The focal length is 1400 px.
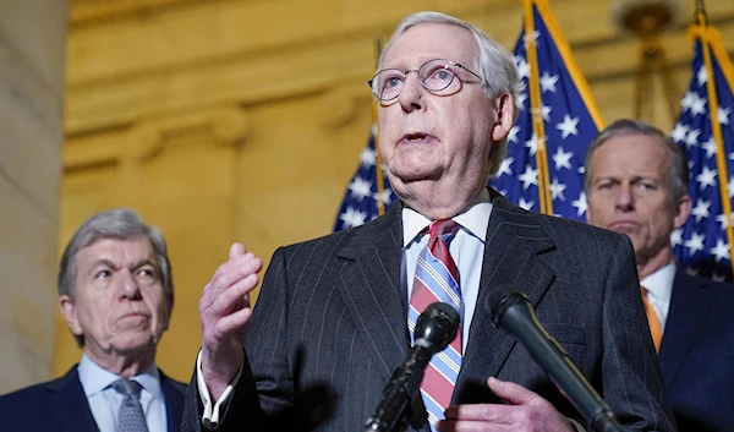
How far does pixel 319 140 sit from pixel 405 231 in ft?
13.6

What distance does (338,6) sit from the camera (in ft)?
23.9

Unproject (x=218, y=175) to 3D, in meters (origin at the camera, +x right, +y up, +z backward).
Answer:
(-0.77, 0.21, -7.22)

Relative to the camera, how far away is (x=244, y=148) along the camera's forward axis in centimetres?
724

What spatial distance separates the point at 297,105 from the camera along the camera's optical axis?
284 inches

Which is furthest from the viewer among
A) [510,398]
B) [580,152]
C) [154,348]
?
[580,152]

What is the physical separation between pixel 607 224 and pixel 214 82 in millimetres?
3224

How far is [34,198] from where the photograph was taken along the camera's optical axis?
528 centimetres

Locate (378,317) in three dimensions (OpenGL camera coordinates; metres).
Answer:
(0.02, -0.20, -2.78)

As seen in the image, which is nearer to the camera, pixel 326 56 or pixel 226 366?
pixel 226 366

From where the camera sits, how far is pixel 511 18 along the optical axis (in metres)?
6.87

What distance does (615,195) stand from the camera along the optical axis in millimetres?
4734

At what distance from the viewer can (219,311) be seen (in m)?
2.49

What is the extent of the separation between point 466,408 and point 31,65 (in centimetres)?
337

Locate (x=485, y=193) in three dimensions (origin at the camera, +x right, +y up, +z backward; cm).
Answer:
(26, 5, -310)

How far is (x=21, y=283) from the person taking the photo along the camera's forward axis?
5129mm

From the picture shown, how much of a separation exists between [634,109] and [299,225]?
175 cm

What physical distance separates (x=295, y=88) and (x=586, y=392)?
5.12 meters

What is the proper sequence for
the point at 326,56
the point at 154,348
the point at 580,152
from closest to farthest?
the point at 154,348 < the point at 580,152 < the point at 326,56

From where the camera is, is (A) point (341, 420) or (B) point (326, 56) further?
(B) point (326, 56)

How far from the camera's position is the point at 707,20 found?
6.21 m

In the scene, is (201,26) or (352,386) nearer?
(352,386)

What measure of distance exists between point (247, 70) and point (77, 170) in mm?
1097
